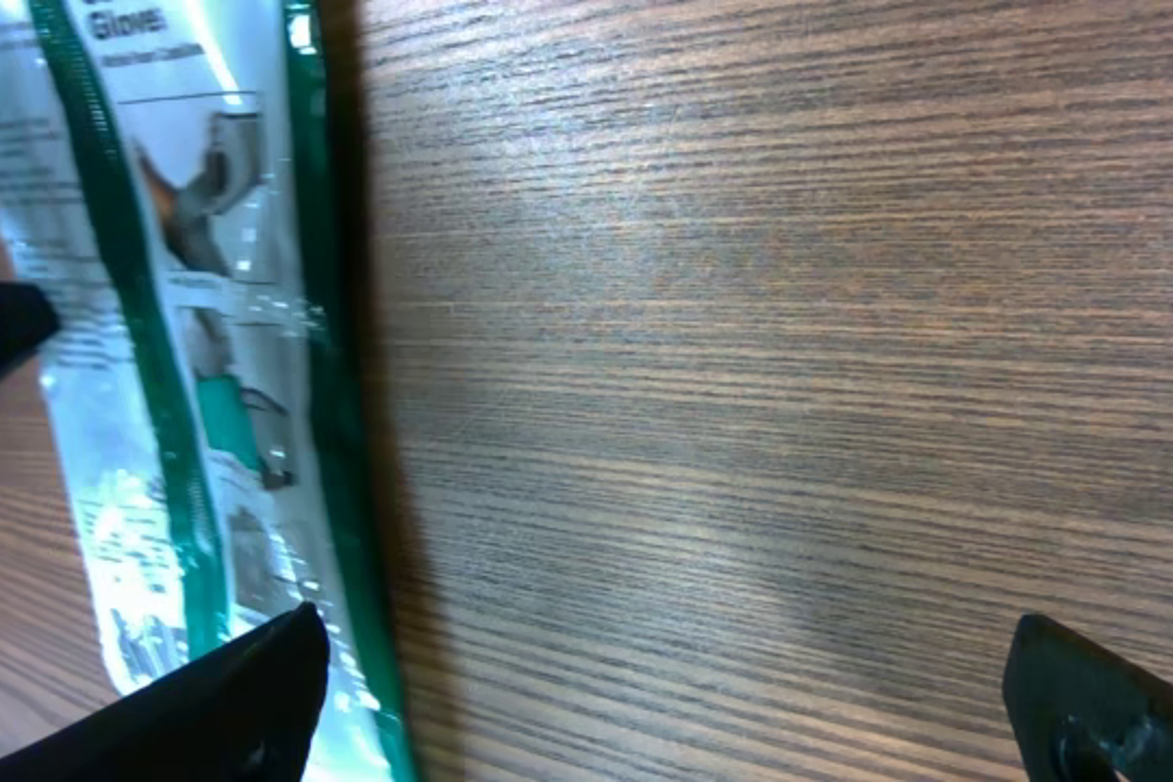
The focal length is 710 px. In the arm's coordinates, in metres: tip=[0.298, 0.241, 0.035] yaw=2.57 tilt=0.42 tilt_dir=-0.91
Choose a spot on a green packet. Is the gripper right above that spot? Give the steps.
Green packet: at (155, 150)
Going straight down, the gripper lands at: (760, 507)
Error right in the image ≈ -0.143 m
Error up in the image ≈ 0.066 m
Image right, in the arm's axes = (cos(yaw), sin(yaw)) = (cos(2.57), sin(2.57)) = (-0.841, 0.541)
Image up, in the arm's axes = (-sin(yaw), cos(yaw)) = (-0.541, -0.841)
Move = error right × image right + error up × image up = -0.143 × (-0.841, 0.541) + 0.066 × (-0.541, -0.841) = (0.085, -0.133) m
Target = tip + move = (0.298, 0.241) + (0.085, -0.133) = (0.383, 0.108) m
Distance to move = √(0.085² + (-0.133)²) = 0.158 m
Lined up (within 0.02 m)? 0.158 ≥ 0.02, so no
